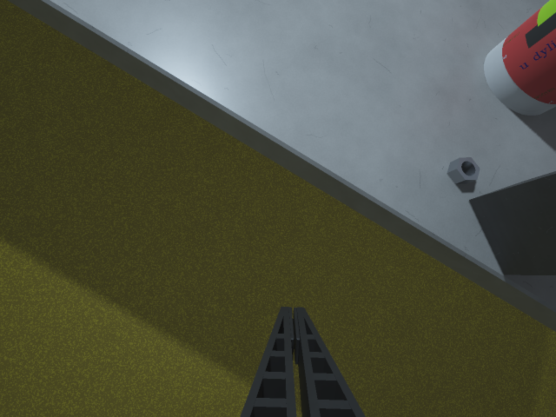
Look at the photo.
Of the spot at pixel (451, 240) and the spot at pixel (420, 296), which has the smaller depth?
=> Pretty sure it's the spot at pixel (451, 240).
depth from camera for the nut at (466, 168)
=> I'd estimate 7.2 inches.
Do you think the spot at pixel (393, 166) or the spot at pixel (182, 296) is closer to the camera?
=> Closer: the spot at pixel (393, 166)
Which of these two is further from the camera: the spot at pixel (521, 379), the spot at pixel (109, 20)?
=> The farther one is the spot at pixel (521, 379).
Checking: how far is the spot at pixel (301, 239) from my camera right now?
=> Roughly 39.8 inches from the viewpoint.
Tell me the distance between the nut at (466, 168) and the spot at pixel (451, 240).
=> Roughly 2.1 inches.
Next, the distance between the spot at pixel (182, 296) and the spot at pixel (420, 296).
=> 35.3 inches or so.
